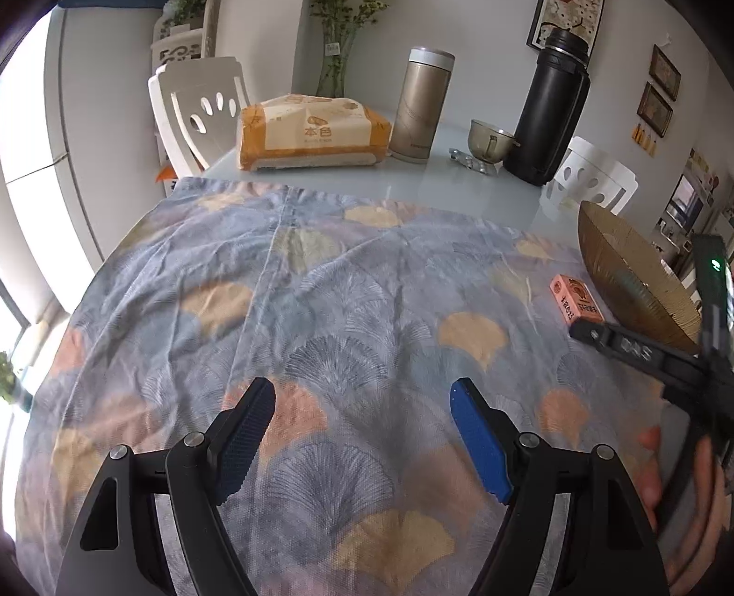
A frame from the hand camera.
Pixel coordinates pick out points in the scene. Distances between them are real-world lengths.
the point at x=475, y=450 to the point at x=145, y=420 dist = 6.2 in.
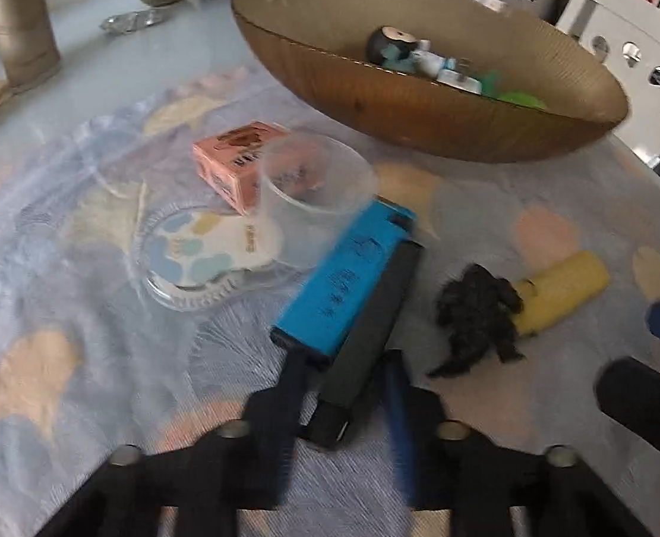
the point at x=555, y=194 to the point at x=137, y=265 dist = 9.4 in.
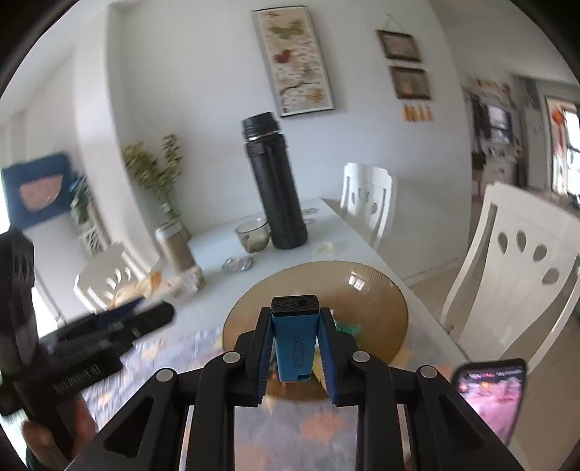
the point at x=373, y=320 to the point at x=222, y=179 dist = 35.8 in.
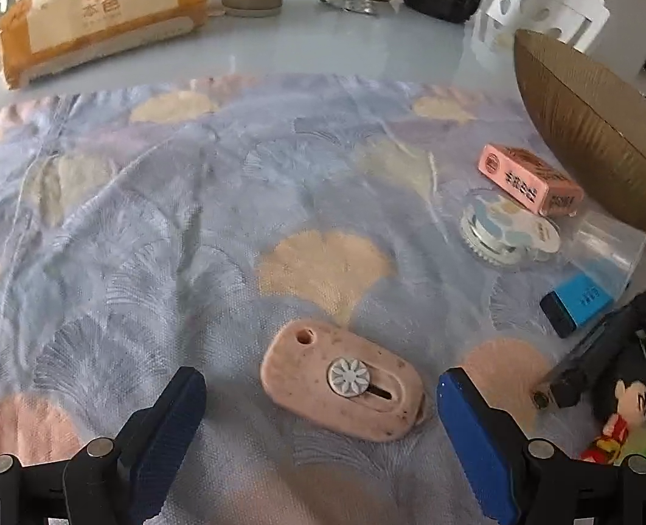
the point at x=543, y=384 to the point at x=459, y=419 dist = 2.4 in.
